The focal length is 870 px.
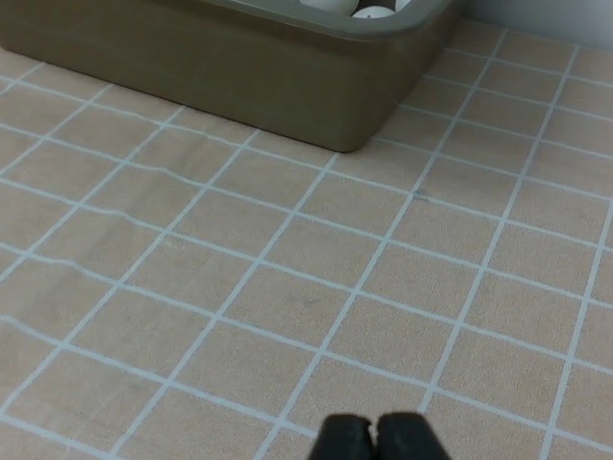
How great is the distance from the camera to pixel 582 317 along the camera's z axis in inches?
14.92

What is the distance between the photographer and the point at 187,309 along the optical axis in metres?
0.38

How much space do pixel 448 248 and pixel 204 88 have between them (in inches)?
6.39

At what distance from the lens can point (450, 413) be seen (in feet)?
1.10

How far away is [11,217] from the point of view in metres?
0.42

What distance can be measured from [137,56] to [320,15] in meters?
0.13

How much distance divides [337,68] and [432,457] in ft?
1.09

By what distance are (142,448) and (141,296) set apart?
0.264 feet

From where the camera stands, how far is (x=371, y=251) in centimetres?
41.0

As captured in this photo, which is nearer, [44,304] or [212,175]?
[44,304]

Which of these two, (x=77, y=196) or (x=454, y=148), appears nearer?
(x=77, y=196)

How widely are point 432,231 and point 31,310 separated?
186 mm

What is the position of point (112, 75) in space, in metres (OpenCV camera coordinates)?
(-0.111, -0.088, 0.509)

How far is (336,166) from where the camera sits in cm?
46.1

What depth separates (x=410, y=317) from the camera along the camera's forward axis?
37.6 centimetres

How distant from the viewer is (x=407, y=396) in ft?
1.12

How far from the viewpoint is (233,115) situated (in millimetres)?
484

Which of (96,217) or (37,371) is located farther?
(96,217)

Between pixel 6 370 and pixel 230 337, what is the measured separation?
0.289 ft

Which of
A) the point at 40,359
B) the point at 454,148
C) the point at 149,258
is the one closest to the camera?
the point at 40,359

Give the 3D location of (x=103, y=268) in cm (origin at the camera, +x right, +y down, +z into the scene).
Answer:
(-9.1, 1.7, 39.6)

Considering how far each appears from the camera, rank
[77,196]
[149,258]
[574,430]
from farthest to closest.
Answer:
[77,196] → [149,258] → [574,430]

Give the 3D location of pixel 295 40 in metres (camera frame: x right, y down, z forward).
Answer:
(-0.005, -0.089, 0.413)
